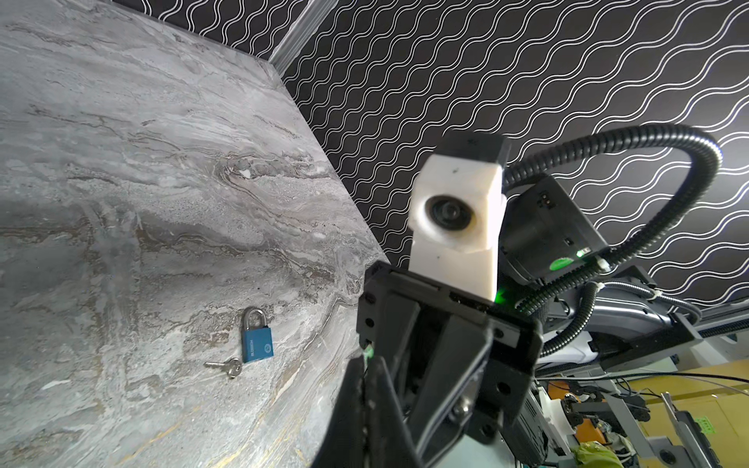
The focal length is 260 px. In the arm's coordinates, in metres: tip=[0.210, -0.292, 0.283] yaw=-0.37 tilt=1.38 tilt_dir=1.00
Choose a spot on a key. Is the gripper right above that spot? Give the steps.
Key: at (225, 366)
Where the gripper would land: (121, 462)
Gap right in the image ≈ 0.054 m
Gap up in the image ≈ 0.084 m
Image right, in the arm's axes = (cos(yaw), sin(yaw)) = (cos(-0.37), sin(-0.37)) = (0.932, -0.362)
Image up, in the arm's axes = (-sin(yaw), cos(yaw)) = (0.362, 0.932)
Move = gap right × image right + gap up × image up = 0.054 × (0.932, -0.362) + 0.084 × (0.362, 0.932) = (0.081, 0.059) m
New position = tip + move = (0.210, -0.292) + (0.081, 0.059) = (0.291, -0.233) m
Length of the move = √(0.081² + 0.059²) = 0.100 m
Lined up (within 0.02 m)? 0.100 ≥ 0.02, so no
